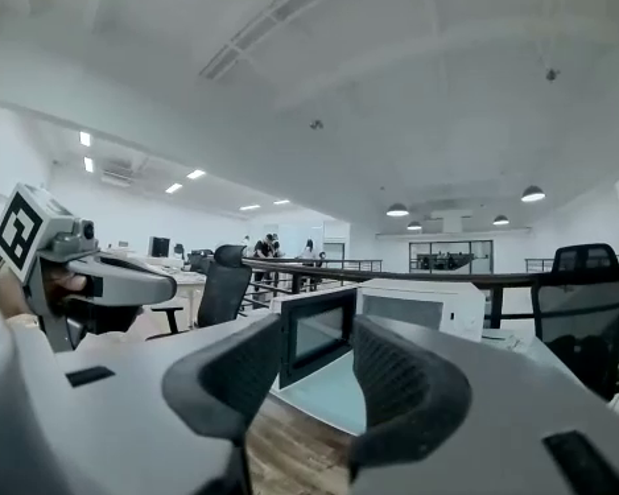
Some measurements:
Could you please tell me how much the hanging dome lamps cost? Sorry, the photo can't show their price.
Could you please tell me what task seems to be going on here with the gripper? Opening or closing a microwave door
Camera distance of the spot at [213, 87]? 2.11 m
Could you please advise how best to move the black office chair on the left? Please hold it by the backrest and push it slowly, keeping it clear of the desk and railing.
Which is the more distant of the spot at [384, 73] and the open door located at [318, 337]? the spot at [384, 73]
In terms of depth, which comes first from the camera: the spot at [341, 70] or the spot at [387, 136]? the spot at [341, 70]
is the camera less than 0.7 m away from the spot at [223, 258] no
